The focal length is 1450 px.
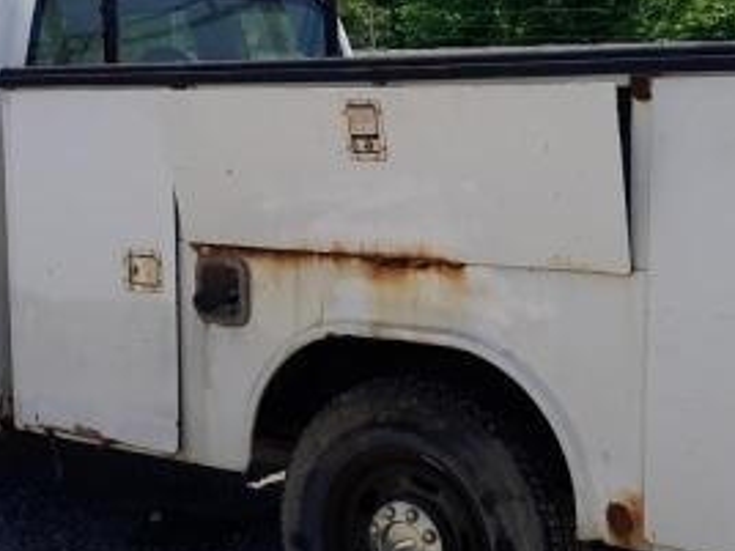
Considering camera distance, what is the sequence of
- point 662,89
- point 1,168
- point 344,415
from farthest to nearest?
1. point 1,168
2. point 344,415
3. point 662,89

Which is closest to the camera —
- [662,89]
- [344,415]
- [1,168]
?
[662,89]

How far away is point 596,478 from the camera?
357 cm

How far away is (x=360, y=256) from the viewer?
12.7ft

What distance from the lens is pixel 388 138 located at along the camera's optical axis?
12.3 feet

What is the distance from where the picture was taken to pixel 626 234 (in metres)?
3.40

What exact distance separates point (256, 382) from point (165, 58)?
1677 millimetres

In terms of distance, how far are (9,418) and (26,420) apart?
151 millimetres

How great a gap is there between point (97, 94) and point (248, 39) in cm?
151

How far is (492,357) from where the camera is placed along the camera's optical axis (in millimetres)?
3683

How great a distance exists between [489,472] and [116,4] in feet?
6.97

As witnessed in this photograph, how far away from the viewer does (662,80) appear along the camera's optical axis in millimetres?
3309

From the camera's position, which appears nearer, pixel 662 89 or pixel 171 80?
pixel 662 89

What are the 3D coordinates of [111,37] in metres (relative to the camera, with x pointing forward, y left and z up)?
(4.74, 0.84, 0.78)

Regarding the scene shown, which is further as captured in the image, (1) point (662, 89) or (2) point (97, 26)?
(2) point (97, 26)

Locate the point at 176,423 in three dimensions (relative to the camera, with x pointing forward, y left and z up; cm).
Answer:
(439, 57, -45)

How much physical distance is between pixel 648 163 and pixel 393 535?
131cm

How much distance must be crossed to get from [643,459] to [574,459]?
0.19 m

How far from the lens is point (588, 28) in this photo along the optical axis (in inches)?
898

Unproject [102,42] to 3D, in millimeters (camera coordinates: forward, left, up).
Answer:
(5099, 931, 820)

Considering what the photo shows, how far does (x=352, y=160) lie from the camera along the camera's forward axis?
150 inches

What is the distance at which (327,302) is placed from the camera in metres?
3.98
